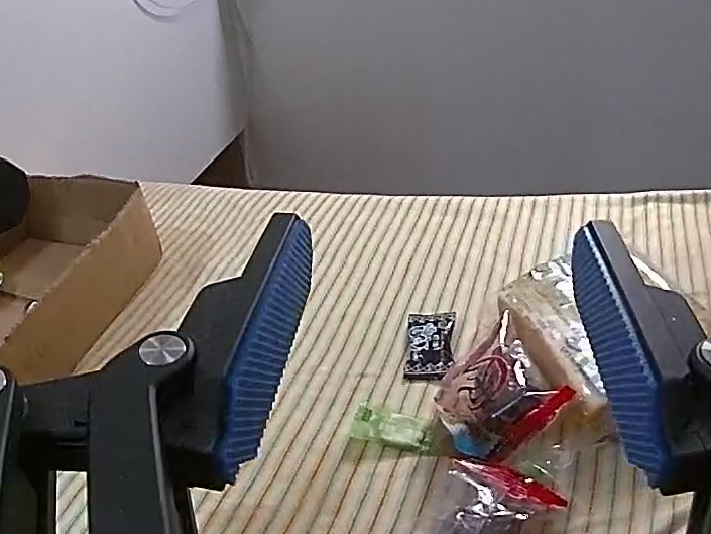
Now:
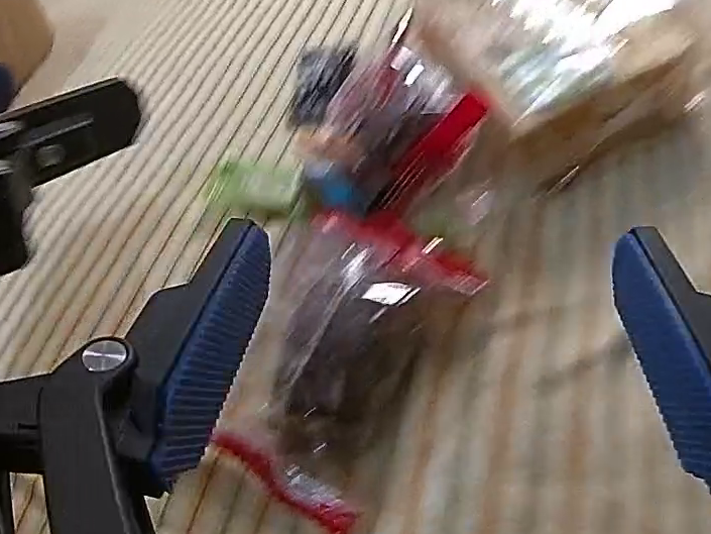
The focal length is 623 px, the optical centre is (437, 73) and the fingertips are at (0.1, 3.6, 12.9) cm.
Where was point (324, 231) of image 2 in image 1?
[463, 473]
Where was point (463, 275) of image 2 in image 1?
[550, 499]
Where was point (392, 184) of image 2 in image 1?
[503, 441]
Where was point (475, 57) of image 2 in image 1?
[559, 350]
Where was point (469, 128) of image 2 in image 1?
[558, 406]
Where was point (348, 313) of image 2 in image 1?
[490, 528]
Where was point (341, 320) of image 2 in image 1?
[483, 531]
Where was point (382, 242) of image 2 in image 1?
[499, 481]
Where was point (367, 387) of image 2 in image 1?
out of view
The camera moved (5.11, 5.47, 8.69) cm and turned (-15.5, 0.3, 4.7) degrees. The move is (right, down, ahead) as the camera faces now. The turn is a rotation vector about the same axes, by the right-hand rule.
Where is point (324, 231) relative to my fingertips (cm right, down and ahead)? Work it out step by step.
Same point in image 1: (463, 473)
Lens distortion: too large to triangulate
Depth by eye ~ 16.5 cm
Right of the camera ~ -3.1 cm
Down from the camera ~ 4.4 cm
Offset = (right, down, depth) - fingertips = (-3.1, 4.4, 16.5) - (0.1, 3.6, 12.9) = (-3.2, 0.8, 3.6) cm
Between the fingers? no
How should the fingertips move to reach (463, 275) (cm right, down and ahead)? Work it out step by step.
Same point in image 1: (550, 499)
Lens distortion: too large to triangulate
Depth by eye ~ 16.0 cm
Right of the camera ~ 0.7 cm
Down from the camera ~ 5.4 cm
Offset = (right, down, depth) - fingertips = (0.7, 5.4, 16.0) - (0.1, 3.6, 12.9) = (0.6, 1.8, 3.1) cm
Between the fingers? no
